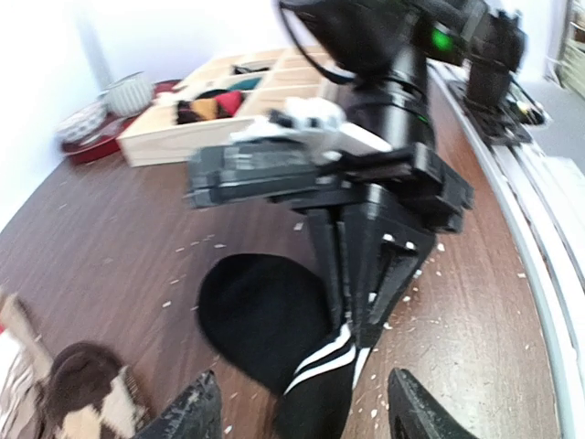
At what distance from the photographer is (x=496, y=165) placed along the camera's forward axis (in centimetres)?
27.8

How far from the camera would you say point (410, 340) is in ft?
0.569

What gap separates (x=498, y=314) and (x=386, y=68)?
17.3cm

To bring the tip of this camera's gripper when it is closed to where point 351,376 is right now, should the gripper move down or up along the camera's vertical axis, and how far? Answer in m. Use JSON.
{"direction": "down", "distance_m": 0.026}

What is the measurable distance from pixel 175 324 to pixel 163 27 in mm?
650

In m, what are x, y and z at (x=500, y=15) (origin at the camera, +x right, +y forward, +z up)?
(0.215, 0.228, 0.230)

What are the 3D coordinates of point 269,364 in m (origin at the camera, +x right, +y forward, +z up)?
(-0.019, 0.173, -0.082)

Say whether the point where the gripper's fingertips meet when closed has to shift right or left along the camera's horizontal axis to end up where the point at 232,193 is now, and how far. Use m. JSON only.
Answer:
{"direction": "left", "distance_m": 0.026}

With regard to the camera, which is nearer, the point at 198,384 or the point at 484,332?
the point at 198,384

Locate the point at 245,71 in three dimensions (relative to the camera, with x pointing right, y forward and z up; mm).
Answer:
(-97, 482, 272)

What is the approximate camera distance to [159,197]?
0.321 m

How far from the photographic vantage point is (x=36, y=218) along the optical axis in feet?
1.166

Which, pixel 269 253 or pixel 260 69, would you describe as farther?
pixel 260 69

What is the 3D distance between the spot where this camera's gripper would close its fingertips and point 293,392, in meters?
0.051

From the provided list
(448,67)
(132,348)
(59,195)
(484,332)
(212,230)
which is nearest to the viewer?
(484,332)

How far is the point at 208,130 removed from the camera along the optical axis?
0.329 m

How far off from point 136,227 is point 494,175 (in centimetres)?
37.3

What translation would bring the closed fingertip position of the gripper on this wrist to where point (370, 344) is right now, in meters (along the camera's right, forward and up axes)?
(0.039, 0.070, -0.014)

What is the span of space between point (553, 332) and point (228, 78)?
51.0 centimetres

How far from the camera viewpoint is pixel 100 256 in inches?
10.58

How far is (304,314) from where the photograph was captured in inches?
7.58

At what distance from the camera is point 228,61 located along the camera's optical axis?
1.897 feet

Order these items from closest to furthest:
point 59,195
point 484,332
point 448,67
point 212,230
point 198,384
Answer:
point 198,384 < point 484,332 < point 212,230 < point 59,195 < point 448,67

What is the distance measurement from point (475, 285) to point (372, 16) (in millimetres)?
182

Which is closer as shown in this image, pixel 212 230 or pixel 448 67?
pixel 212 230

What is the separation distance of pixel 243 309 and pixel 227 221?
0.332ft

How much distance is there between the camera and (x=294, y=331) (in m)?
0.185
